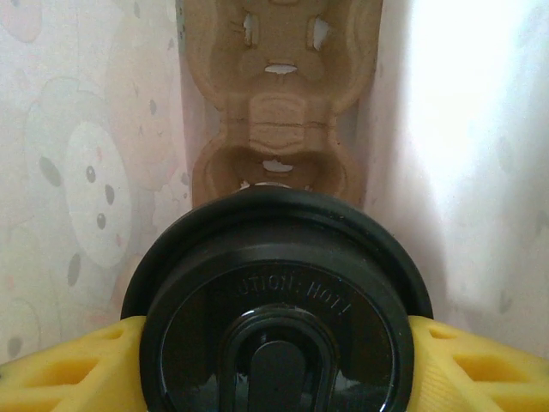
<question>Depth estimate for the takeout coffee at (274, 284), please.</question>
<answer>Somewhere near 7.9cm.</answer>
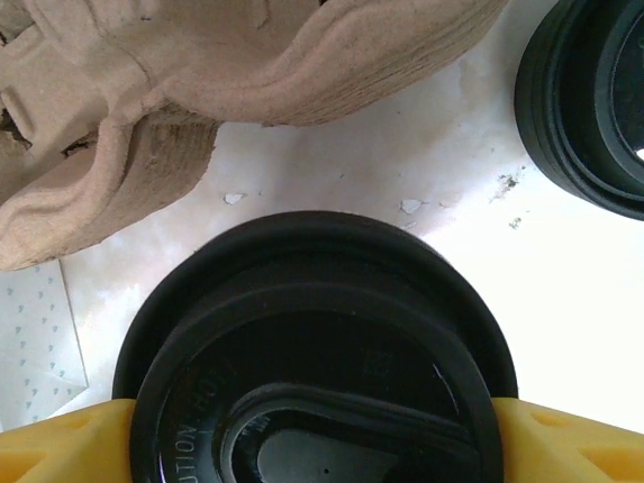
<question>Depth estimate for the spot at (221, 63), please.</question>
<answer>Somewhere near 11.1cm.</answer>
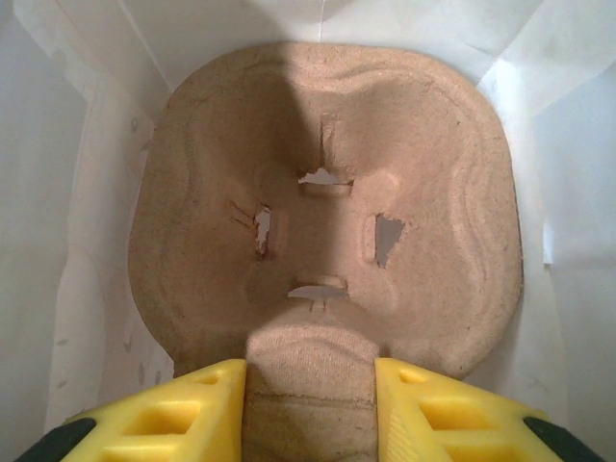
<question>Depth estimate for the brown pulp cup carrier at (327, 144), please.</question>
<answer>Somewhere near 13.3cm.</answer>
